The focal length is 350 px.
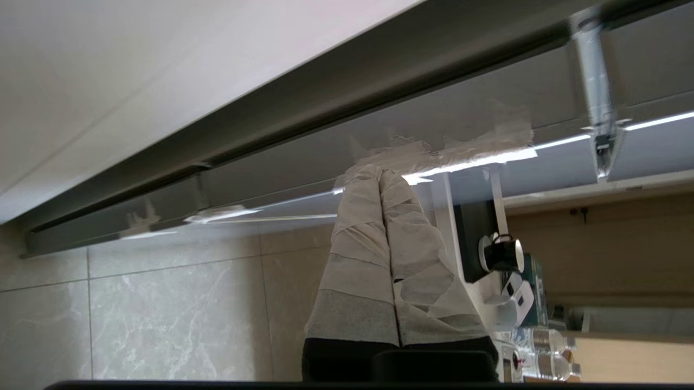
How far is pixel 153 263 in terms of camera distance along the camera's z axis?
1.117 m

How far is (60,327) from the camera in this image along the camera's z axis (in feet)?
2.988

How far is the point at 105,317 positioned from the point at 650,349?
2.042 meters

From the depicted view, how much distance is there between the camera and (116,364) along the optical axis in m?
0.987

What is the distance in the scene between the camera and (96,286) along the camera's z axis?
0.993 meters

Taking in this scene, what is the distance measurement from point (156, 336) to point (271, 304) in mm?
449

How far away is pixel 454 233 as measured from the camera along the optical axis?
2.544 feet

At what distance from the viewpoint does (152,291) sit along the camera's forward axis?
110.0cm

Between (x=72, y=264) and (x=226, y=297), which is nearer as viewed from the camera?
(x=72, y=264)

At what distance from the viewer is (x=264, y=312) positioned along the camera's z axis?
1.399 m

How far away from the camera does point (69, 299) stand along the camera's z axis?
0.937 metres

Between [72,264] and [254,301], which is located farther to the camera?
[254,301]

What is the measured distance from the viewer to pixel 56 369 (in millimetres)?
889

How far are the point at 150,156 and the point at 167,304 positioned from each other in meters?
0.891

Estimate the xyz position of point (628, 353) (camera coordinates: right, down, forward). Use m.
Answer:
(1.239, 0.688, 1.536)

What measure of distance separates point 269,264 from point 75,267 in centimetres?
66.0

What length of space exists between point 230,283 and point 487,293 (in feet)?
2.861

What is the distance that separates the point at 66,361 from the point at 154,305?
0.776ft

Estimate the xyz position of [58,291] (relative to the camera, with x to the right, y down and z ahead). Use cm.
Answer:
(-72.2, 24.8, 92.6)

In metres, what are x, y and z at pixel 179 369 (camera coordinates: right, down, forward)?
(-0.503, 0.541, 1.113)
